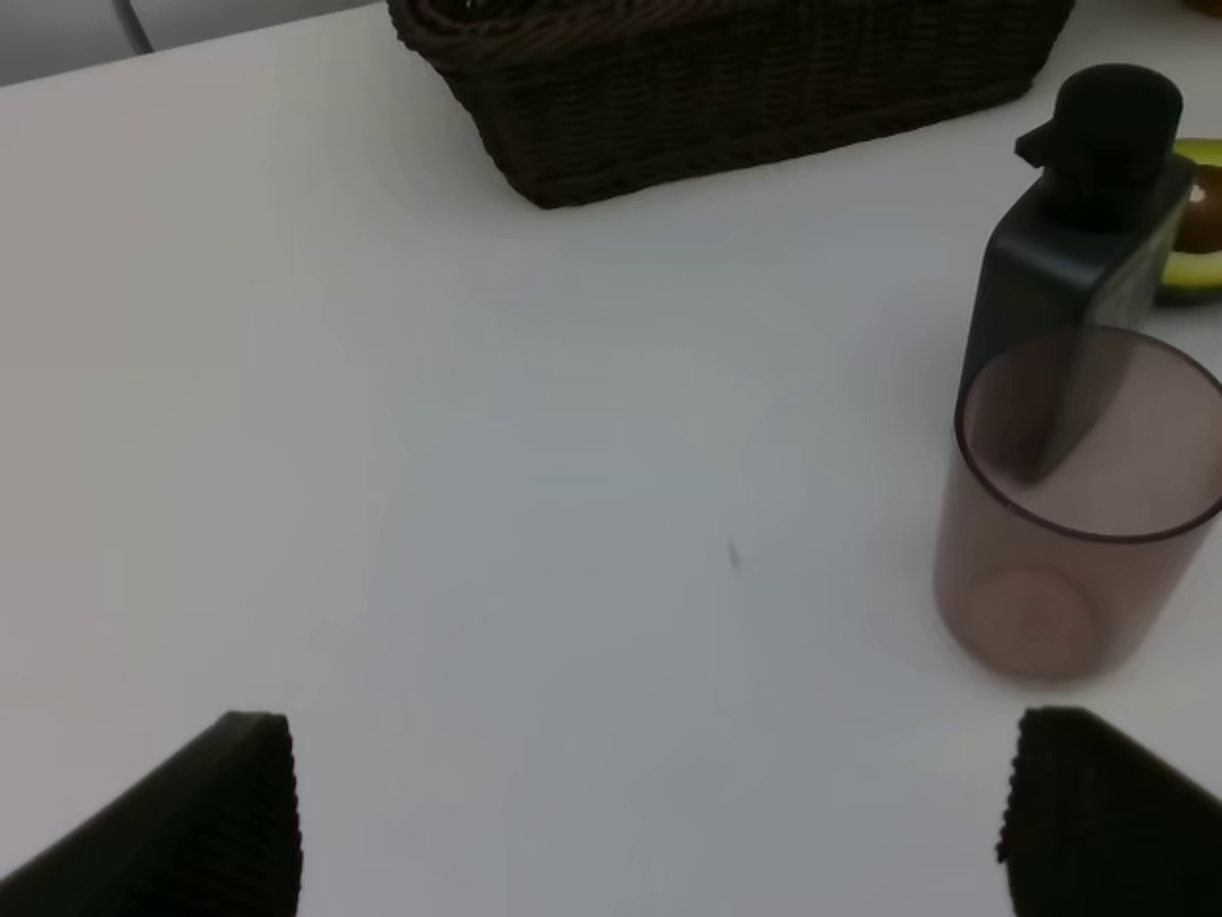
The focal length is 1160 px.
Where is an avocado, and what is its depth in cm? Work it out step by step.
Pixel: (1194, 266)
Endpoints: (1192, 140), (1192, 298)
Size in the image = 298 - 140 = 158 px
Actual size ≈ 5.9 cm
Distance from the camera = focal length * actual size / size in the image = 1160 * 5.9 / 158 = 43.3 cm
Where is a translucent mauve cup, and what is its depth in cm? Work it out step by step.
Pixel: (1083, 491)
Endpoints: (1058, 680), (1106, 329)
Size in the image = sqrt((1106 - 1058)^2 + (680 - 329)^2) = 354 px
Actual size ≈ 10.6 cm
Distance from the camera = focal length * actual size / size in the image = 1160 * 10.6 / 354 = 34.7 cm
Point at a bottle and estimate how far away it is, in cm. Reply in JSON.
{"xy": [1075, 258], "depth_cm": 33.8}
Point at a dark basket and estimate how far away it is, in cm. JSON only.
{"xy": [596, 100], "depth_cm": 46.3}
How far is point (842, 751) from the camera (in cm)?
35.4
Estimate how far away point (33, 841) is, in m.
0.357
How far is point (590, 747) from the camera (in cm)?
36.1
